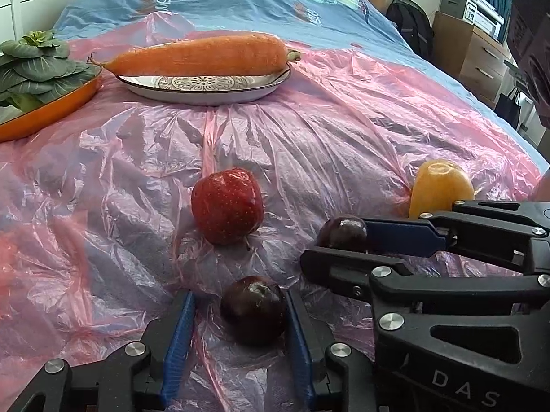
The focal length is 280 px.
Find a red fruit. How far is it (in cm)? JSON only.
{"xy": [226, 200], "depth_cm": 11.7}
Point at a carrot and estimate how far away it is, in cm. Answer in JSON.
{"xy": [256, 54], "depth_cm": 23.9}
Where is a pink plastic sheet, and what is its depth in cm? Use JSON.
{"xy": [44, 246], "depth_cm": 10.6}
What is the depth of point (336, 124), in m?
0.193
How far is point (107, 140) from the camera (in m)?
0.161
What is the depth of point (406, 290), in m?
0.072
